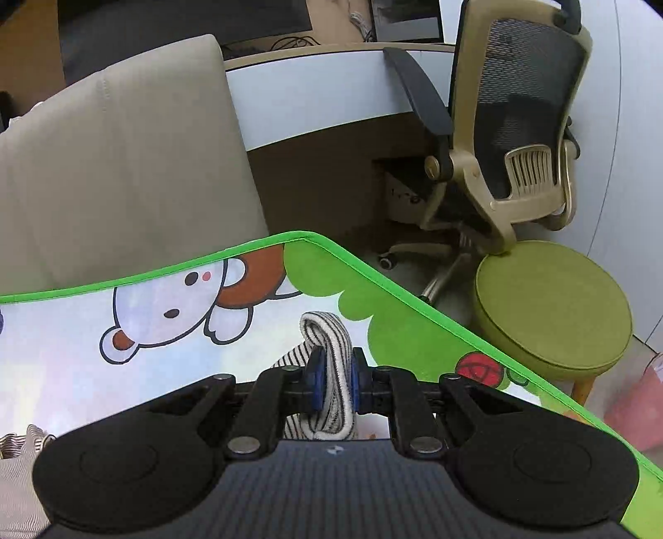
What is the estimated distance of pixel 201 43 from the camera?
298 millimetres

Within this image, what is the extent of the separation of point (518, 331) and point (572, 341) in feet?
0.38

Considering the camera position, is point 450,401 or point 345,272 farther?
point 345,272

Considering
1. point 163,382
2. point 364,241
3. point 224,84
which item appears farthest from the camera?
point 364,241

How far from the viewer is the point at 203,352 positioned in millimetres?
277

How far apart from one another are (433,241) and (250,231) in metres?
0.71

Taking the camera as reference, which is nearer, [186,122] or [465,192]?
[186,122]

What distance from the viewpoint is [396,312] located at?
0.27m

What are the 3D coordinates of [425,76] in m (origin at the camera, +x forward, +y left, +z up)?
(0.448, -0.163, 0.372)

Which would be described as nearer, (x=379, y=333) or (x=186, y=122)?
(x=379, y=333)

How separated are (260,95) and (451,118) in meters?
0.34

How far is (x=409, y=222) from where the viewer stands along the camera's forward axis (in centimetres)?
118.5

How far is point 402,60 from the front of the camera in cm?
45.5

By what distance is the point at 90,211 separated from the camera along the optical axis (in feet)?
1.01

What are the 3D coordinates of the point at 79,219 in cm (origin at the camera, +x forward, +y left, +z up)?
(30.4, 35.3, 8.5)

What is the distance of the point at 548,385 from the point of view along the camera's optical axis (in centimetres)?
20.2

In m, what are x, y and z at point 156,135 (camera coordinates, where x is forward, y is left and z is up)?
(0.320, 0.237, 0.193)

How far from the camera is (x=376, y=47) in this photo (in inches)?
19.03

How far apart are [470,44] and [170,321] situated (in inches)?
23.60

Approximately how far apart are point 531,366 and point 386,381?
0.49m

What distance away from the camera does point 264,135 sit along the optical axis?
48.7 cm

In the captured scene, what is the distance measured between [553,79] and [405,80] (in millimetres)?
377

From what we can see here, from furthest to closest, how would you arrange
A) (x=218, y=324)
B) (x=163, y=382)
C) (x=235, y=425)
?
(x=218, y=324) → (x=163, y=382) → (x=235, y=425)
